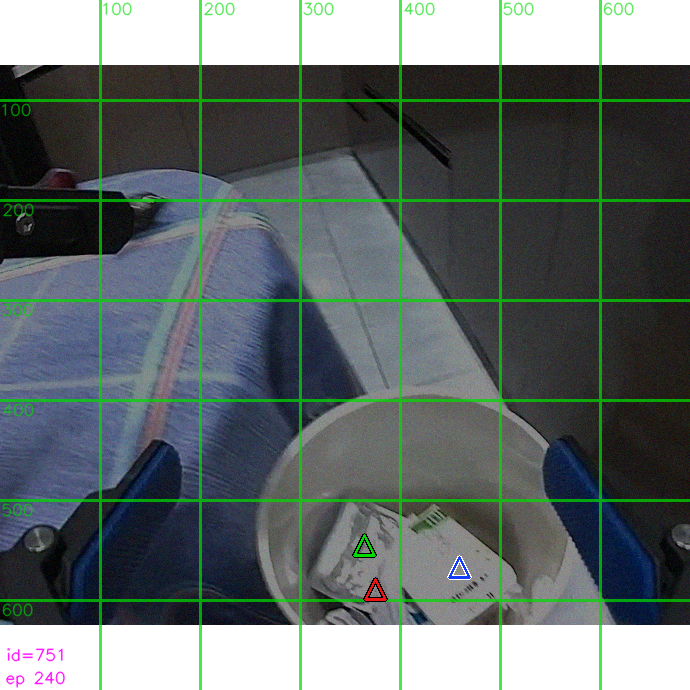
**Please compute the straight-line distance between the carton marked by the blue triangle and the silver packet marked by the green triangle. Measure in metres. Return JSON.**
{"answer_m": 0.082}

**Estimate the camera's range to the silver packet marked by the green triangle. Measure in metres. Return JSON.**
{"answer_m": 0.354}

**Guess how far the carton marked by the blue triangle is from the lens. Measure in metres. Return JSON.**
{"answer_m": 0.324}

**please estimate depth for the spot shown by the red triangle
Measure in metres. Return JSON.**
{"answer_m": 0.332}

